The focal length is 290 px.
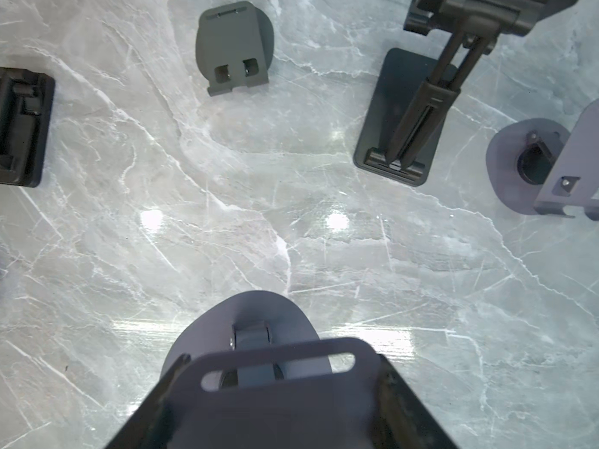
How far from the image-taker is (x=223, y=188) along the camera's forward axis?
29.0 centimetres

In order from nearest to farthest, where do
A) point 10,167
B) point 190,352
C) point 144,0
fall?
point 190,352 < point 10,167 < point 144,0

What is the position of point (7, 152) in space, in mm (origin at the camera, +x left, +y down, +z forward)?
(296, -68, 269)

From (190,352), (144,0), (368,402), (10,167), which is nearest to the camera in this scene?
(368,402)

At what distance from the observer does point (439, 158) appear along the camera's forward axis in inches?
11.32

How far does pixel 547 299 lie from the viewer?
0.286 m

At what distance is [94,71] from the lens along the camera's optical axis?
0.293 metres

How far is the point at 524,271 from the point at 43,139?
19.69 inches

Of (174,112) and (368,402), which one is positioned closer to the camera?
(368,402)

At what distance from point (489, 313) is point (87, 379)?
15.66 inches

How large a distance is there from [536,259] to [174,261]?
347 millimetres

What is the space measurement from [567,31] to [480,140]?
12.9 cm

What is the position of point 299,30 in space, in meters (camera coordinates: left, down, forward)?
(0.000, -0.189, 0.290)

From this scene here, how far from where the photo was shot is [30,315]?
29.1cm

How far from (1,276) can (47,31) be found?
0.840 ft

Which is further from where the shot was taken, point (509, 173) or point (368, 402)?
point (509, 173)

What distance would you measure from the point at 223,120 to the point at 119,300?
0.203 meters

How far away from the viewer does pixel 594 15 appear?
0.285 meters

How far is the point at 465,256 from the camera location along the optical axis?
0.941 feet

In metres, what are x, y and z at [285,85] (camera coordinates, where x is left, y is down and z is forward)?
(0.016, -0.135, 0.290)

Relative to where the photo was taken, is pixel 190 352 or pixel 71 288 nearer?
pixel 190 352

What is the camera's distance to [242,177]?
0.290 m

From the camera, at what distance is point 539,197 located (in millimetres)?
240
